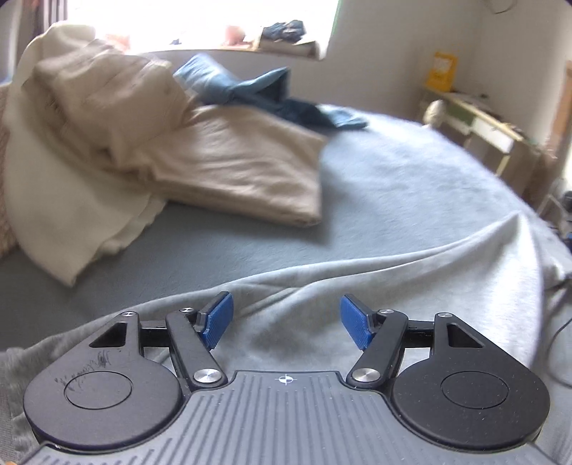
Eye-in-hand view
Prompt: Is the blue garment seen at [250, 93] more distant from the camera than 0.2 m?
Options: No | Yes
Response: Yes

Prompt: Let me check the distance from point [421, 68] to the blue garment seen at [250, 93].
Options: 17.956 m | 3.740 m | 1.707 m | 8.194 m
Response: 1.707 m

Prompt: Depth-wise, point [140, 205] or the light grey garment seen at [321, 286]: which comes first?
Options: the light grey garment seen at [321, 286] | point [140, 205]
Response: the light grey garment seen at [321, 286]

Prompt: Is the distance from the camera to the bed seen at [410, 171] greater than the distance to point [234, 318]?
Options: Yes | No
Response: Yes

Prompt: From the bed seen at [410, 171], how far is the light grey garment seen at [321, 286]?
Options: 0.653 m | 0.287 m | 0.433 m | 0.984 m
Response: 0.433 m

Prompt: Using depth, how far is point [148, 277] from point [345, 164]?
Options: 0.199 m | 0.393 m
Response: 0.393 m

